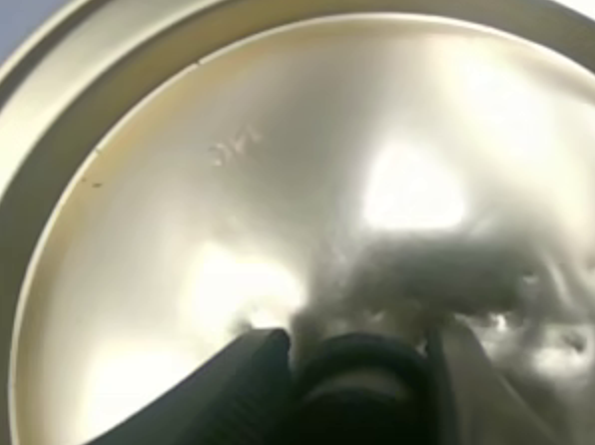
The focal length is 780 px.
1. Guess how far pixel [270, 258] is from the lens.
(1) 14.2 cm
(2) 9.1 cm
(1) 14.2 cm
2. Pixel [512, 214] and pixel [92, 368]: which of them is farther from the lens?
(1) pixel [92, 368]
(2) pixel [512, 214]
(1) pixel [92, 368]
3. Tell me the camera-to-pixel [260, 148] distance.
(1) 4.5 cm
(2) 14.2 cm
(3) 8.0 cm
(2) 14.2 cm
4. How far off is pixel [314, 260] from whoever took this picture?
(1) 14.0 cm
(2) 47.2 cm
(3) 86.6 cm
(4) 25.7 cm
(1) 14.0 cm
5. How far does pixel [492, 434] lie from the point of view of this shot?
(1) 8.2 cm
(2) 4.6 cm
(1) 8.2 cm
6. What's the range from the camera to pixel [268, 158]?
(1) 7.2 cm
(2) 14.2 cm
(2) 14.2 cm
